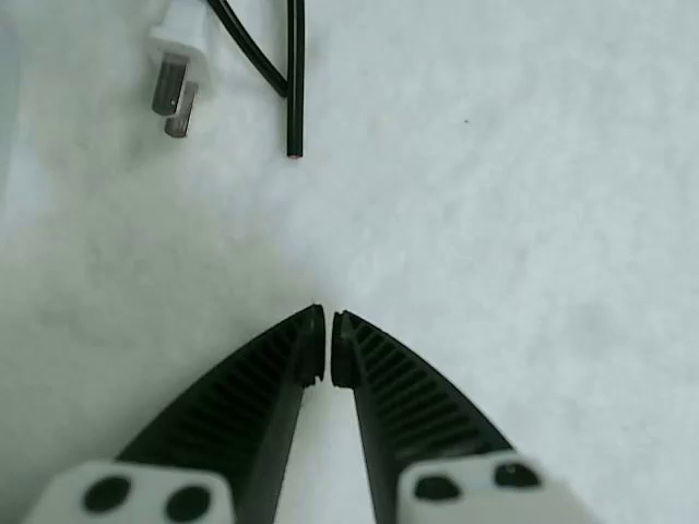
what is distance of pixel x=422, y=217 to the camera
(Unit: millimeters) Tell me briefly.
Answer:
134 millimeters from the camera.
What's the depth of pixel x=572, y=293 in this frame? (Unit: millimeters) Answer in a sentence.
Answer:
Its depth is about 135 millimeters.
Depth to pixel x=644, y=123, please. (Unit: millimeters) Answer in a sentence.
Answer:
The camera is 139 millimeters from pixel x=644, y=123.
